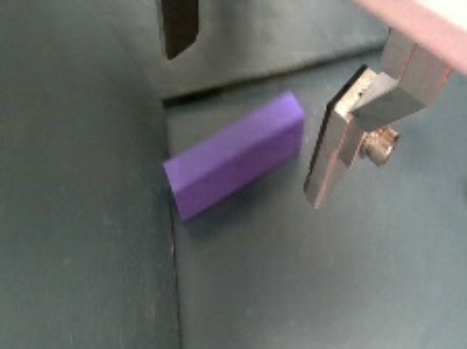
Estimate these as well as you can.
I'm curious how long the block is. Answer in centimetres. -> 9.7
